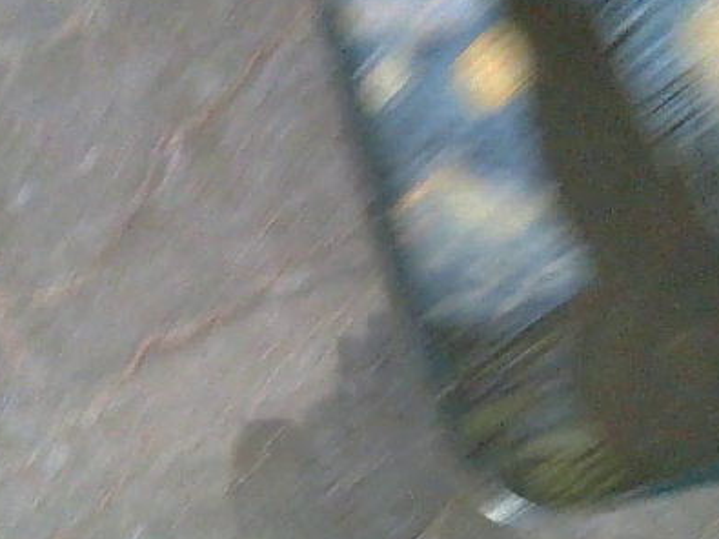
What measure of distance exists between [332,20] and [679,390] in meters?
0.079

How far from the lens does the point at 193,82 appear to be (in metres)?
0.195

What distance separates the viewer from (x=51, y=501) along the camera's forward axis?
183 mm

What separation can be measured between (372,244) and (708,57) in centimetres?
9.3

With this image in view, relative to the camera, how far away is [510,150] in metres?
0.113

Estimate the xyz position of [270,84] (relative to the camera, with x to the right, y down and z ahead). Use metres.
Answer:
(-0.024, -0.050, 0.194)

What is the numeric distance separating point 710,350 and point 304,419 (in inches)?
4.07

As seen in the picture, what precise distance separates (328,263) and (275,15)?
0.069m

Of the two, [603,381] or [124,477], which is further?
[124,477]

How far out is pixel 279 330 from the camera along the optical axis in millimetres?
186

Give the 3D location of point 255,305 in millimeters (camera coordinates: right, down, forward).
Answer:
(-28, 9, 187)

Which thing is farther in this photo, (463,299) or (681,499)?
(681,499)

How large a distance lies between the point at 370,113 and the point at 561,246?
0.037 meters

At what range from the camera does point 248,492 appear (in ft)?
0.594

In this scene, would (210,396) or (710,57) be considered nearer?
(710,57)

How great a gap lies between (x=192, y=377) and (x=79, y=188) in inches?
2.42

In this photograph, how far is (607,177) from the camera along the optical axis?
11.2 centimetres

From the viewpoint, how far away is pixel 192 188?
19.2 centimetres

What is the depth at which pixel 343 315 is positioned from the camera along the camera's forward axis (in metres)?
0.186

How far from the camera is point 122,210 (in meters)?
0.192

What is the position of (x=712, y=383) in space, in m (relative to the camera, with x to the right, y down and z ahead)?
(0.052, 0.017, 0.108)
